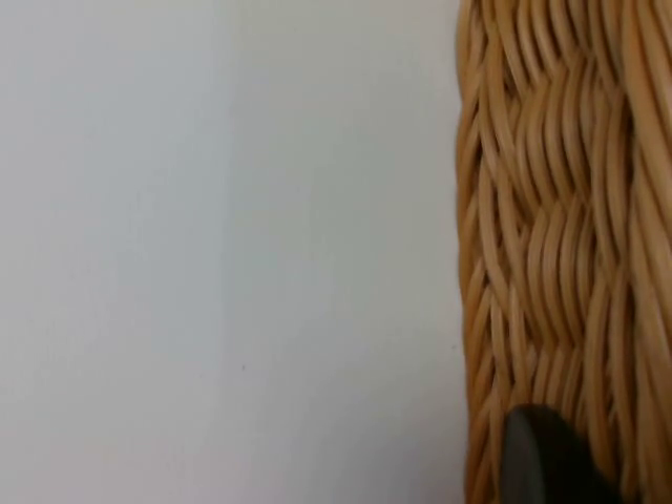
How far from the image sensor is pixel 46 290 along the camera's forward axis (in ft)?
0.349

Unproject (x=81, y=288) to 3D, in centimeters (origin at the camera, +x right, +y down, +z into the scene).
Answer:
(-4.4, 0.4, 10.9)

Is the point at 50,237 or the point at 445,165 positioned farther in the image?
the point at 445,165

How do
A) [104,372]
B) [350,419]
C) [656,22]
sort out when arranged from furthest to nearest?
[350,419]
[104,372]
[656,22]

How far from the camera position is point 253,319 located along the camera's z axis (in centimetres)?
12.4

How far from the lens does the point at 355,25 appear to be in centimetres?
14.0

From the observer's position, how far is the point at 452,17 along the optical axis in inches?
5.60

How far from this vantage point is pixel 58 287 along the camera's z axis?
4.22 inches

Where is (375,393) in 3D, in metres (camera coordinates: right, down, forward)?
(0.007, 0.027, 0.134)

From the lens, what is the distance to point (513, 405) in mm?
114

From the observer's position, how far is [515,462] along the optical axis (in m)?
0.108

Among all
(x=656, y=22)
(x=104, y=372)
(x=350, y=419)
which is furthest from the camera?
(x=350, y=419)

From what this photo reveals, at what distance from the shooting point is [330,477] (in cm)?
12.9

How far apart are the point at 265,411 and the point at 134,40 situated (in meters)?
0.073

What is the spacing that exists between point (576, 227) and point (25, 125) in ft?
0.297

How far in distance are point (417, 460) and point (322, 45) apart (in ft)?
0.291

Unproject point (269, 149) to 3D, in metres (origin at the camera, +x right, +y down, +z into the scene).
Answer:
(-0.014, -0.023, 0.129)

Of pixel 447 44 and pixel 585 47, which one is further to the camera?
pixel 447 44

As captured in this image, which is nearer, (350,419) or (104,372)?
(104,372)

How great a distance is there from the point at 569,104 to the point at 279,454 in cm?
8.1

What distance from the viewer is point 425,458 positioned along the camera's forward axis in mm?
133

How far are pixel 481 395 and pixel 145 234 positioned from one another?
68mm
